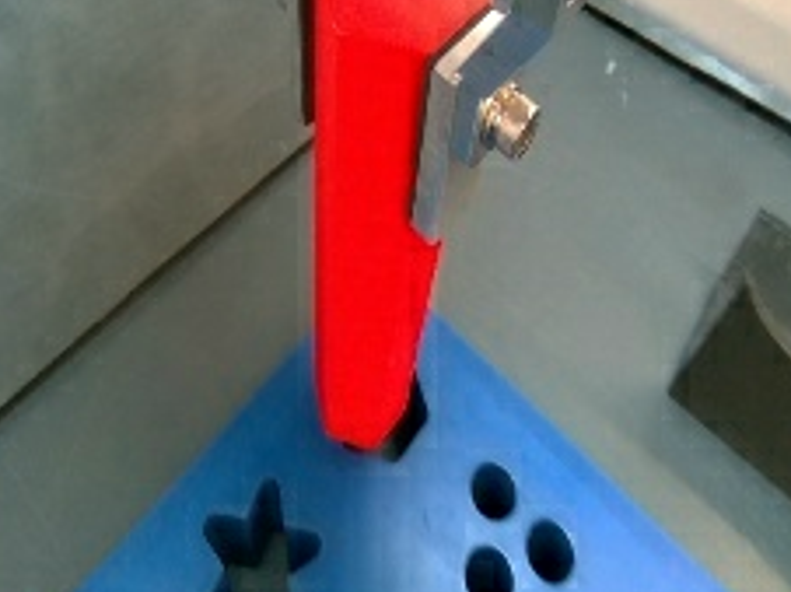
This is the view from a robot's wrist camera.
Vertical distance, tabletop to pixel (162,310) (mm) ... 0
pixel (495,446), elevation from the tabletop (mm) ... 50
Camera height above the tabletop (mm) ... 264
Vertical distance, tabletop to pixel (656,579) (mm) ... 50
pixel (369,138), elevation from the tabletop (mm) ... 181
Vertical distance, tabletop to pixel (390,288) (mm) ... 142
